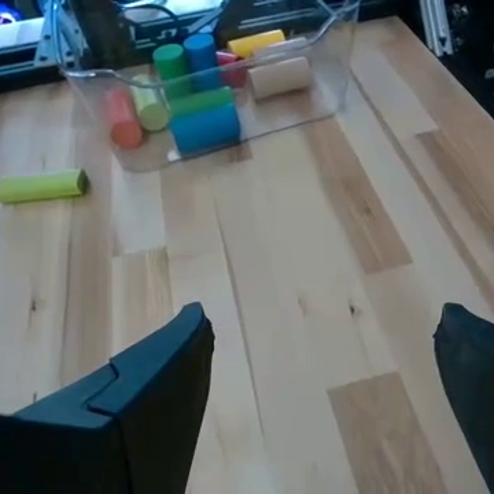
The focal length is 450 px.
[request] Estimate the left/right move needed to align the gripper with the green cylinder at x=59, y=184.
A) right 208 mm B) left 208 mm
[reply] B)
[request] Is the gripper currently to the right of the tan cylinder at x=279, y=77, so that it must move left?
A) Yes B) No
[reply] A)
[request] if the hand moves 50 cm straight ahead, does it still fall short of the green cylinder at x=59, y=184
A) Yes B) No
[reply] B)
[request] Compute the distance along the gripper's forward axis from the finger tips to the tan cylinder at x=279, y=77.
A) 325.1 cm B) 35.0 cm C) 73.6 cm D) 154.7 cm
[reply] B)
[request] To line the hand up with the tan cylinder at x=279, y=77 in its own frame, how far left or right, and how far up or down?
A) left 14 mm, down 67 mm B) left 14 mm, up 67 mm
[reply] B)
